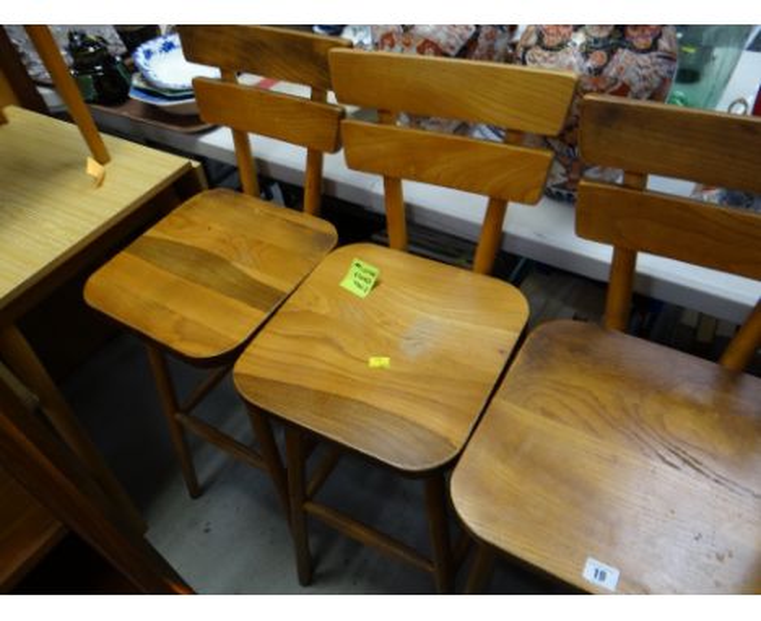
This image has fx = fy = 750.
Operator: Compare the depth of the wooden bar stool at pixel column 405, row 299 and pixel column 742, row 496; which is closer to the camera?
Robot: pixel column 742, row 496
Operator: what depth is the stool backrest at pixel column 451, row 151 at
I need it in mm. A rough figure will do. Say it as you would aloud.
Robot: one thousand one hundred twenty-five millimetres
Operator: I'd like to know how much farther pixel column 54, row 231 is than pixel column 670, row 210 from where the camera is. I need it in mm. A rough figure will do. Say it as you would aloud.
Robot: two hundred twenty-eight millimetres
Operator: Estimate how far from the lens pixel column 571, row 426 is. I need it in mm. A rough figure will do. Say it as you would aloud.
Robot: nine hundred eighty-one millimetres
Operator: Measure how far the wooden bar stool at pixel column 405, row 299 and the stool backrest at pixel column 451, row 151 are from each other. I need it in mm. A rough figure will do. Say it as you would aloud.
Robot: two hundred thirty-five millimetres
